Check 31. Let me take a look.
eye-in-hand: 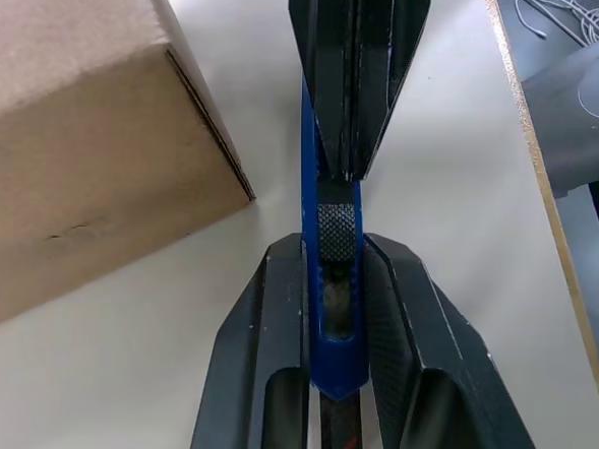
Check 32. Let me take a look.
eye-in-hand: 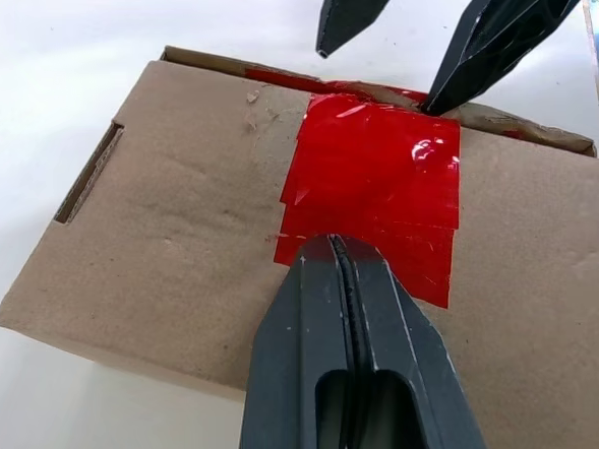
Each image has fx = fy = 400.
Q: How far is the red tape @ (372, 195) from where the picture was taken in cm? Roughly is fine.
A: 11 centimeters, roughly.
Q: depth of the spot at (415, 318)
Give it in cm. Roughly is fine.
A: Approximately 7 centimeters.
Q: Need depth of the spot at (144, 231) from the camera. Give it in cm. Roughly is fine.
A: It's roughly 11 centimeters from the lens.
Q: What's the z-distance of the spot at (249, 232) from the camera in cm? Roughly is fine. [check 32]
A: About 11 centimeters.
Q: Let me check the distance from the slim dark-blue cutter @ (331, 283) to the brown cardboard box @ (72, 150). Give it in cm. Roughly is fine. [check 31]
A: Just about 6 centimeters.
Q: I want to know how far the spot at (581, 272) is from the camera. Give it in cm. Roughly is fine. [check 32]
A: About 10 centimeters.
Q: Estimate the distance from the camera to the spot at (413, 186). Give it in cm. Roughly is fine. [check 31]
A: It's roughly 12 centimeters from the lens.
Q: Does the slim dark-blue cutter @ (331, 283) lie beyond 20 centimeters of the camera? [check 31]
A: no
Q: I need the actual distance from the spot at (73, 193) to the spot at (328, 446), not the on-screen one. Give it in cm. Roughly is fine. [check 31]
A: About 7 centimeters.
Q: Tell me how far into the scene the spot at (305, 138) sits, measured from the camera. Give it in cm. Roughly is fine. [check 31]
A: About 10 centimeters from the camera.
